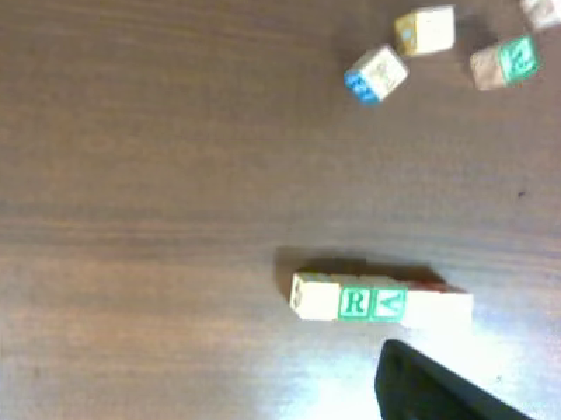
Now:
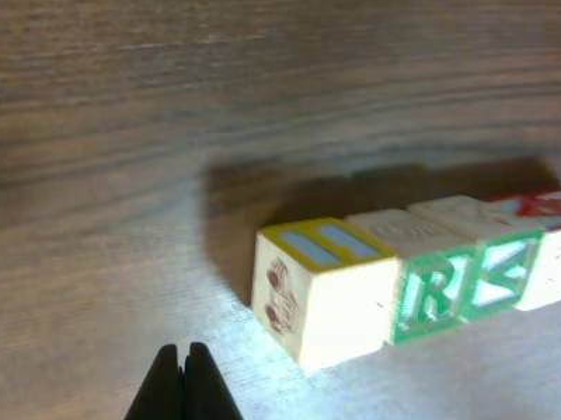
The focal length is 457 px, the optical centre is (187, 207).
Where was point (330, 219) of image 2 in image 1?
[323, 273]
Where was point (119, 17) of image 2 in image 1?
[256, 201]
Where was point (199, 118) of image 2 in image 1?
[276, 231]
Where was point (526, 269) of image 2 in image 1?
[401, 305]
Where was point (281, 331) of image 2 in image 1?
[296, 306]
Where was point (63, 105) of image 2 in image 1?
[237, 223]
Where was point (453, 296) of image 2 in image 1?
[365, 306]
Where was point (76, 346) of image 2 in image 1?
[227, 300]
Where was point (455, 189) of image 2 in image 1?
[383, 273]
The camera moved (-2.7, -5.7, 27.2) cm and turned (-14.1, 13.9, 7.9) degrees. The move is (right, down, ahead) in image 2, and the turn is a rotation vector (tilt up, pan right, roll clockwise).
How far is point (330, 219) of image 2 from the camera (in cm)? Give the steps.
Same point in image 1: (323, 273)
Lens distortion: small
Without the rotation = (323, 273) rotated by (14.1, -13.9, -7.9) degrees = (208, 148)
Shift in x = 208 - 330 = -122 px
Pixels from centre = 208 - 187 = 21 px
Depth = (focal length * move right - pixels from centre * move ahead) / shift = (457 * (-2.7) - 21 * 27.2) / (-122) = (-1233.9 - 571.2) / (-122) = -1805.1 / (-122) = 14.8 cm
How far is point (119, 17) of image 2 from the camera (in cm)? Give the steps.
Same point in image 1: (256, 201)
Lens distortion: small
Without the rotation = (256, 201) rotated by (14.1, -13.9, -7.9) degrees = (135, 84)
Shift in y = 84 - 17 = 67 px
Pixels from centre = 84 - 207 = -123 px
Depth = (focal length * move down - pixels from centre * move ahead) / shift = (457 * (-5.7) - (-123) * 27.2) / 67 = (-2604.9 - (-3345.6)) / 67 = 740.7 / 67 = 11.1 cm
